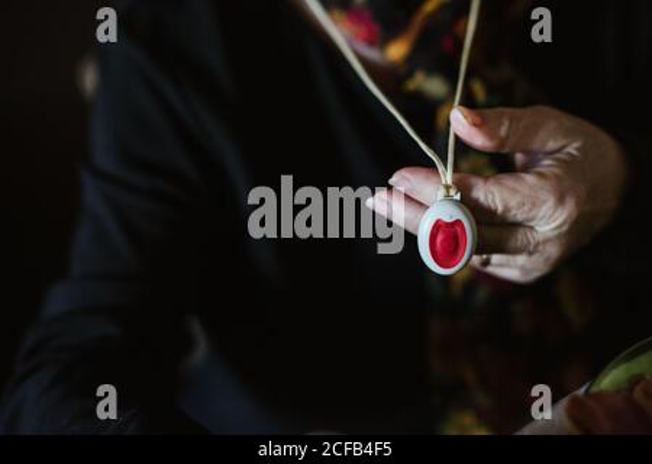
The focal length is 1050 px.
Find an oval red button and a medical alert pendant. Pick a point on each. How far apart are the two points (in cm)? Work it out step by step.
Oval red button: pixel (448, 242), depth ≈ 57.2 cm
Medical alert pendant: pixel (446, 235), depth ≈ 57.1 cm
Gap in the image plane ≈ 0.4 cm
Depth gap = 57.2 - 57.1 = 0.1 cm
Distance = √(gap in the image plane² + depth gap²) = √(0.4² + 0.1²) = 0.4 cm
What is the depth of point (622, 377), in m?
0.584
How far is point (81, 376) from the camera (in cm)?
81.1
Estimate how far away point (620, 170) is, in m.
0.751
